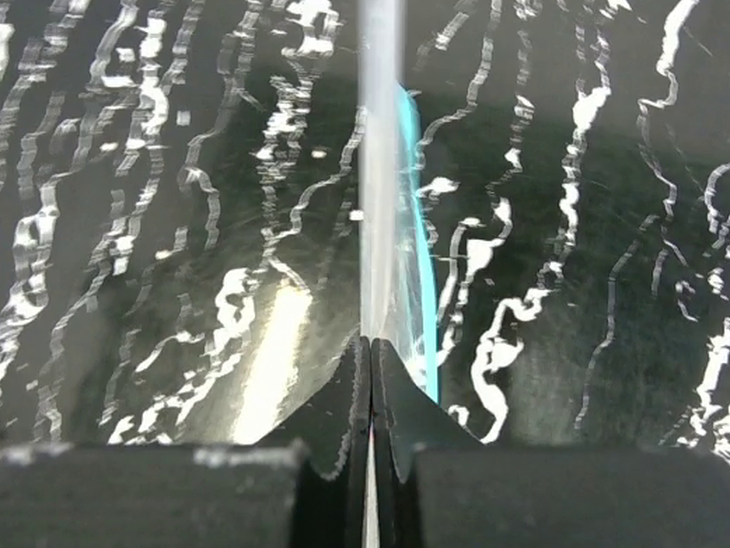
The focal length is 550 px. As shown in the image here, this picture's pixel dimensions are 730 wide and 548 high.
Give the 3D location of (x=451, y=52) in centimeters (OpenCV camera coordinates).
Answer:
(5.5, -14.1, 34.8)

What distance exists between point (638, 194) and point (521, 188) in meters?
0.067

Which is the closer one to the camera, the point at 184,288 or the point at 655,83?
the point at 655,83

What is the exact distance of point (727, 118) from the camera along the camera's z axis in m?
0.311

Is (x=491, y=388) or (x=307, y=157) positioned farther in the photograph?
(x=307, y=157)

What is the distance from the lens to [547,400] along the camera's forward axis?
1.038 feet

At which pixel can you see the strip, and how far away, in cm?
(416,217), 34.0 cm

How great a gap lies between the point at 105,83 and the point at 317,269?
21.1cm

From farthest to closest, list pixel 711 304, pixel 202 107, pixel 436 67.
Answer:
pixel 202 107, pixel 436 67, pixel 711 304

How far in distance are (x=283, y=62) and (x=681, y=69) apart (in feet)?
0.815

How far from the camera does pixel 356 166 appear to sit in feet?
1.158

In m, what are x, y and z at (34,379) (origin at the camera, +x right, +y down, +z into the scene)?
(-0.232, 0.074, 0.385)

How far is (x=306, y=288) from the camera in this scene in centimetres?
35.2

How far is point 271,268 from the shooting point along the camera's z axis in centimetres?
35.8

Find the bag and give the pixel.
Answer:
(384, 147)

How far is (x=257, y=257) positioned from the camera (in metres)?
0.361

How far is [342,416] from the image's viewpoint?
9.5cm

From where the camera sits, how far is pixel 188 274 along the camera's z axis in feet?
1.212

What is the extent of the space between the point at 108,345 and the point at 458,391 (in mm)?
237
